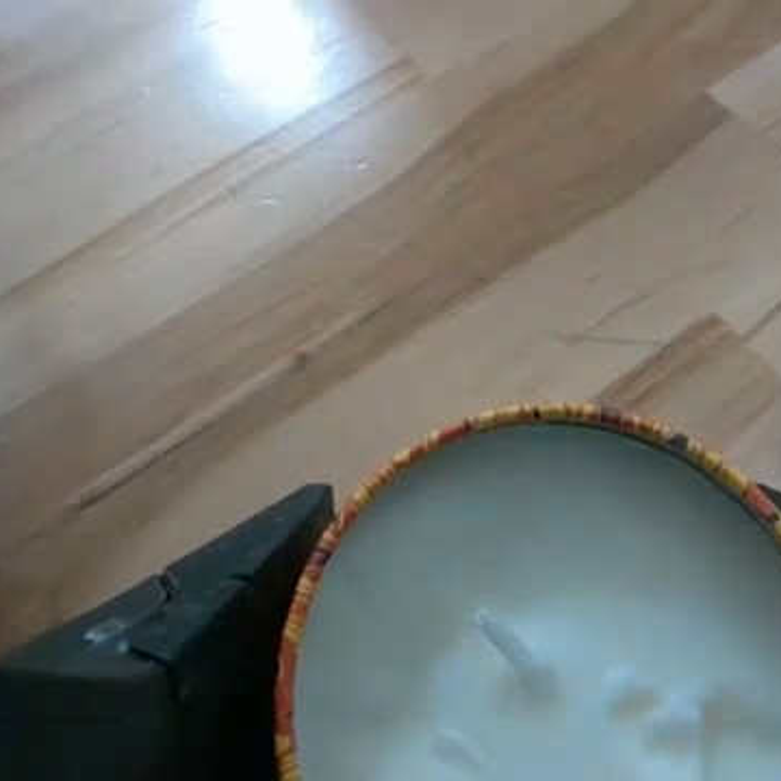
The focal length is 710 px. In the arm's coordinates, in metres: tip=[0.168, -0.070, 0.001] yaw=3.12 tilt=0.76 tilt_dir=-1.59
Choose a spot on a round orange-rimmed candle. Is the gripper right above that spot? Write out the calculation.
Round orange-rimmed candle: pixel (554, 597)
Spot straight below the gripper: (531, 518)
Offset right in the image ≈ 0.000 m
Offset up in the image ≈ -0.015 m
Image right, in the arm's axes = (cos(yaw), sin(yaw)) = (cos(3.12), sin(3.12)) = (-1.000, 0.022)
Image up, in the arm's axes = (-sin(yaw), cos(yaw)) = (-0.022, -1.000)
Move = offset right × image right + offset up × image up = 0.000 × (-1.000, 0.022) + (-0.015) × (-0.022, -1.000) = (0.000, 0.015) m
Target = tip + move = (0.168, -0.070) + (0.000, 0.015) = (0.168, -0.055) m
Length of the move = √(0.000² + 0.015²) = 0.015 m
Lined up (within 0.02 m)? 0.015 < 0.02, so yes
